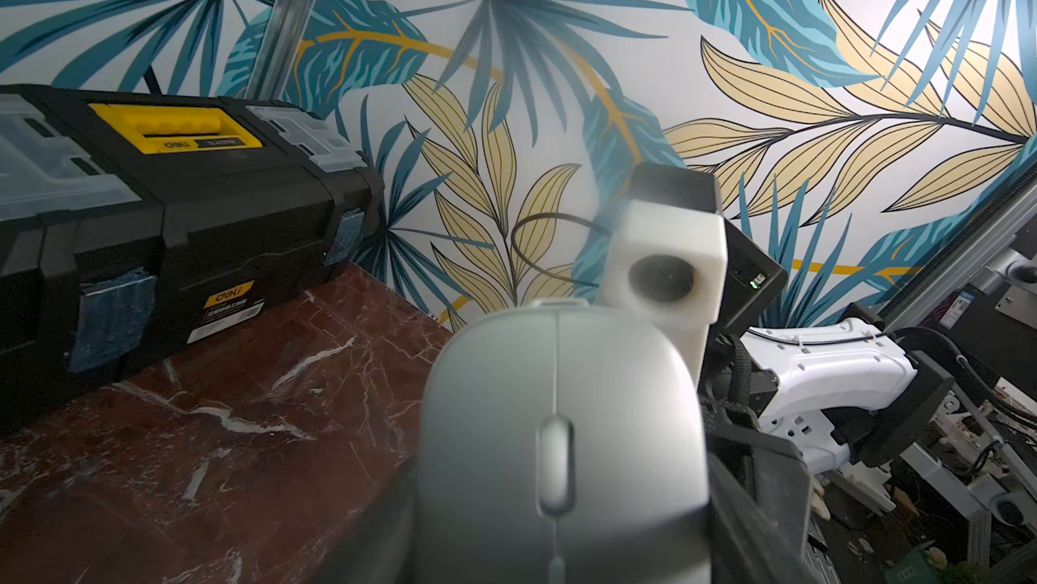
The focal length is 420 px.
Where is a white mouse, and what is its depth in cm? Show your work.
Position in the image: (566, 480)
Edges: (419, 455), (705, 455)
Size in the image = 705 − 419 = 286 px
True size ≈ 5.4 cm
Depth = focal length × true size / size in the image = 420 × 5.4 / 286 = 7.9 cm
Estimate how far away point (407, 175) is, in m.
0.716
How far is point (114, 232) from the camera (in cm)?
30.5
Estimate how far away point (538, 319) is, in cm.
8.3
